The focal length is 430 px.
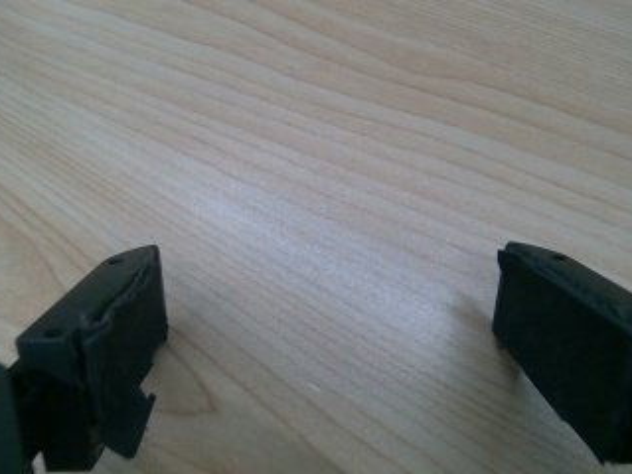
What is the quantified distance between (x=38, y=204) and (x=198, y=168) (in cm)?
4.6

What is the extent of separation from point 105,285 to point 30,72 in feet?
0.387

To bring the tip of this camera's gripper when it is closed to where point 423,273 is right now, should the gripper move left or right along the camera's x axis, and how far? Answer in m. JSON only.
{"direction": "right", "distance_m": 0.025}

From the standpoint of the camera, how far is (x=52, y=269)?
109 mm

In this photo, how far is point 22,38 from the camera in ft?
0.499

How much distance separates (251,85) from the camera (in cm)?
14.5

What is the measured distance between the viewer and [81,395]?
0.059 meters

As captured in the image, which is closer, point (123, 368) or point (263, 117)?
point (123, 368)

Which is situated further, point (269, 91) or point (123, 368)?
point (269, 91)

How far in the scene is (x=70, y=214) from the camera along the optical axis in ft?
0.386

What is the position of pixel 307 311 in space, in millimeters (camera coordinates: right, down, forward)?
(-2, 19, 108)

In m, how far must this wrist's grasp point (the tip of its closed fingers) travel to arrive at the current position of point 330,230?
0.011

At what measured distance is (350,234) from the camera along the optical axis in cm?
11.9

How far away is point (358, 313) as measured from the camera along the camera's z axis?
0.356ft

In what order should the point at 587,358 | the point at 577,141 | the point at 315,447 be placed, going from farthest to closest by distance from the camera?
the point at 577,141
the point at 315,447
the point at 587,358

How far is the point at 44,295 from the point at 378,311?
3.35 inches

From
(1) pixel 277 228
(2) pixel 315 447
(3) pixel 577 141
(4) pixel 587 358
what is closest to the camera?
(4) pixel 587 358

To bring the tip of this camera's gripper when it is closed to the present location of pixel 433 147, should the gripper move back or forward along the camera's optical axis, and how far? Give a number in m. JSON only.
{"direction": "forward", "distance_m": 0.023}

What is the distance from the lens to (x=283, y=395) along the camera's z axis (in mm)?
98

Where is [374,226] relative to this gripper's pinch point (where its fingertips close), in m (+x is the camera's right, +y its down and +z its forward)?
(0.013, -0.009, 0.008)

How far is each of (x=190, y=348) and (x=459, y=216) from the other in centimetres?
8.1

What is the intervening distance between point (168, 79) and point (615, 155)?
14.7 centimetres

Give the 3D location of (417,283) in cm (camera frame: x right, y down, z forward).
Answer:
(2.6, 1.2, 11.3)

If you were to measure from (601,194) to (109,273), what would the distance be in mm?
134

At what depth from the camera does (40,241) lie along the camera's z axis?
0.113 m

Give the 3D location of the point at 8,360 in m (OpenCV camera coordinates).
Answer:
(-0.073, 0.029, 0.098)

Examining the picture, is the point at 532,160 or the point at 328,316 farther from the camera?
the point at 532,160
